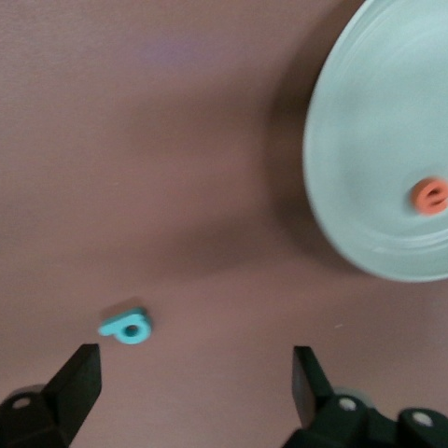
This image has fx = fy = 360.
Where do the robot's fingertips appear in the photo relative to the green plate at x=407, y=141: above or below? below
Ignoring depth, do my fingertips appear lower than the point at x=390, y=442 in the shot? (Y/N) N
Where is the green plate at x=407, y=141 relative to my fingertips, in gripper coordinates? right: 0.128 m, then up: 0.105 m, then forward: 0.076 m
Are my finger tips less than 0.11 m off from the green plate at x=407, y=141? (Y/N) N
